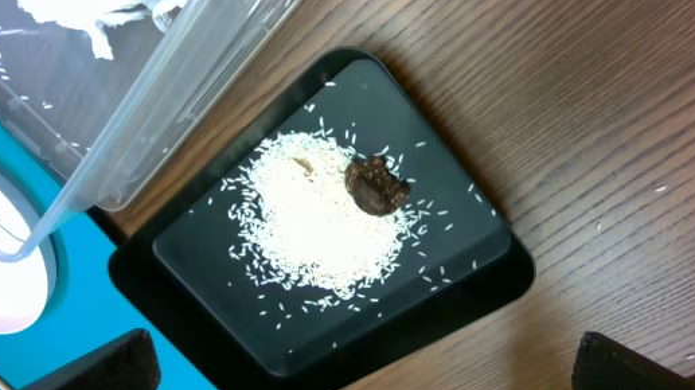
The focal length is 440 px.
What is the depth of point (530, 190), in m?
0.283
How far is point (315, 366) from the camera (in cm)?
37.1
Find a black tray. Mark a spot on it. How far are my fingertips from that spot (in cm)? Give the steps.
Where the fingertips would meet: at (362, 354), depth ≈ 9.5 cm
Black tray: at (276, 369), depth ≈ 38.6 cm
Ahead = object depth - fingertip depth = 38.6 - 9.5 = 29.1 cm
Right of the fingertips ≈ -7.7 cm
Down from the fingertips ≈ 12.0 cm
Straight-line distance = √(ahead² + right² + down²) = √(29.1² + (-7.7)² + 12.0²) = 32.4 cm
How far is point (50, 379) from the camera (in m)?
0.070
